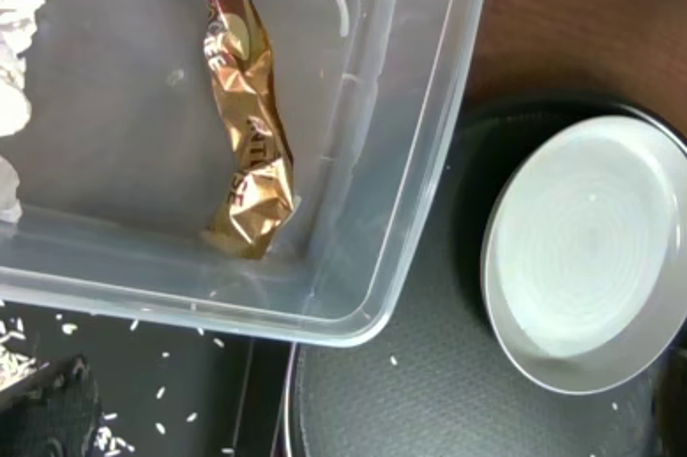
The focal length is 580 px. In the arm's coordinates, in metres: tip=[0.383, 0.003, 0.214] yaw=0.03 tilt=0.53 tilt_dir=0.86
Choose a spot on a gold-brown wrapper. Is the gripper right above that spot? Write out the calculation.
Gold-brown wrapper: pixel (256, 209)
Going straight down, the gripper lands at: (228, 219)
Offset right in the picture ≈ 0.013 m
Offset up in the picture ≈ 0.006 m
Picture right, in the arm's axes = (cos(yaw), sin(yaw)) = (cos(0.03), sin(0.03)) = (1.000, 0.030)
Picture up, in the arm's axes = (-sin(yaw), cos(yaw)) = (-0.030, 1.000)
Move = offset right × picture right + offset up × picture up = 0.013 × (1.000, 0.030) + 0.006 × (-0.030, 1.000) = (0.013, 0.006) m
New position = tip + move = (0.383, 0.003) + (0.013, 0.006) = (0.396, 0.009) m
Length of the move = √(0.013² + 0.006²) = 0.014 m
Lined up (within 0.02 m)? 0.014 < 0.02, so yes
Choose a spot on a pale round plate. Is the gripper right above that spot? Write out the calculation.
Pale round plate: pixel (594, 251)
Going straight down, the gripper lands at: (228, 219)
Offset right in the picture ≈ 0.251 m
Offset up in the picture ≈ -0.037 m
Picture right, in the arm's axes = (cos(yaw), sin(yaw)) = (cos(0.03), sin(0.03)) = (1.000, 0.030)
Picture up, in the arm's axes = (-sin(yaw), cos(yaw)) = (-0.030, 1.000)
Move = offset right × picture right + offset up × picture up = 0.251 × (1.000, 0.030) + (-0.037) × (-0.030, 1.000) = (0.252, -0.029) m
New position = tip + move = (0.383, 0.003) + (0.252, -0.029) = (0.635, -0.026) m
Length of the move = √(0.252² + (-0.029)²) = 0.254 m
Lined up (within 0.02 m)? 0.254 ≥ 0.02, so no
